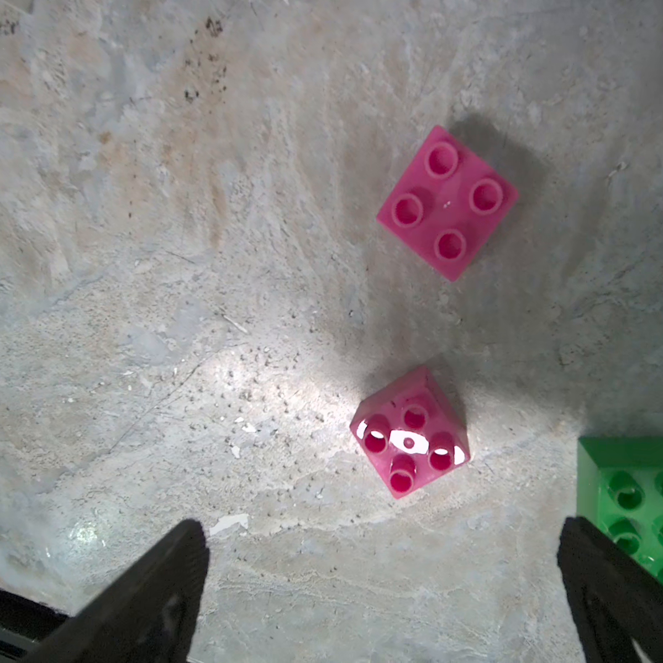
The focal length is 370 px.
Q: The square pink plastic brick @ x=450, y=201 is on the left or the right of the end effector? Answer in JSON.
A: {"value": "right"}
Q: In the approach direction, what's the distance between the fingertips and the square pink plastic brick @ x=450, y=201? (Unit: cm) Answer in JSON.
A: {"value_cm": 5.6}
